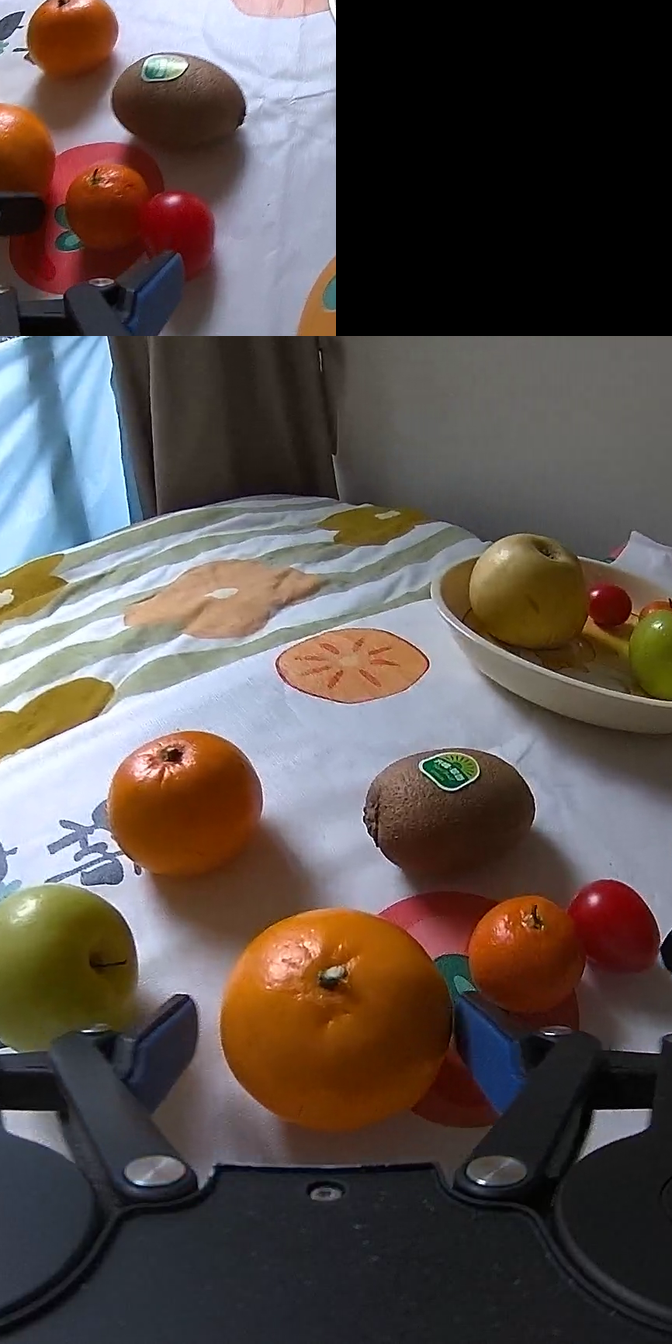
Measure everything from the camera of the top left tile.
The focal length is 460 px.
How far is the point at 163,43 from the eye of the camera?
0.945ft

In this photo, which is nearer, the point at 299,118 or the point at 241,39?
the point at 299,118

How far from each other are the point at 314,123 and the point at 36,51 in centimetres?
16.7

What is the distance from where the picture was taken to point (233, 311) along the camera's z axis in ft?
0.568

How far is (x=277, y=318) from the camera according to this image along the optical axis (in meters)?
0.167

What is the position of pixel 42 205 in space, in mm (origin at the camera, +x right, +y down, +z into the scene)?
(-55, 16, 200)

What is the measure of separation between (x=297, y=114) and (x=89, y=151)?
108mm

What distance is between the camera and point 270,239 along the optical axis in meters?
0.188

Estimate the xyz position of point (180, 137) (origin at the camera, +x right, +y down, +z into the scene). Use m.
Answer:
(0.005, -0.014, 0.212)

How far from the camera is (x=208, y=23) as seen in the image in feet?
0.959

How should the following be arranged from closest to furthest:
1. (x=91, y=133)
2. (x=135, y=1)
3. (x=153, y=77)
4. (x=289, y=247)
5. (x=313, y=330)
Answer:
(x=313, y=330) → (x=289, y=247) → (x=153, y=77) → (x=91, y=133) → (x=135, y=1)

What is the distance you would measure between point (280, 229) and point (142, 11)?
7.73 inches

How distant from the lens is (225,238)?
0.636 ft

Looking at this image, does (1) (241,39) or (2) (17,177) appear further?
(1) (241,39)

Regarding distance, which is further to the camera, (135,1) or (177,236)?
(135,1)

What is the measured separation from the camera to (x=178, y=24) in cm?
29.9

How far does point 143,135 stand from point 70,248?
62mm

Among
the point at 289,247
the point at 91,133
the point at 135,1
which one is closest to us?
the point at 289,247

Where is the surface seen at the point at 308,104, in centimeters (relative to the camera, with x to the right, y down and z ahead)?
(7.1, -3.2, 22.9)

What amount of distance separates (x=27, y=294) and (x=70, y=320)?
0.123m

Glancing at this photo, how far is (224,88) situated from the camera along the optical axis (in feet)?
0.691

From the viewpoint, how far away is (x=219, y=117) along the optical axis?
0.684ft

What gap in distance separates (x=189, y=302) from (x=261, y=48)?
6.16 inches
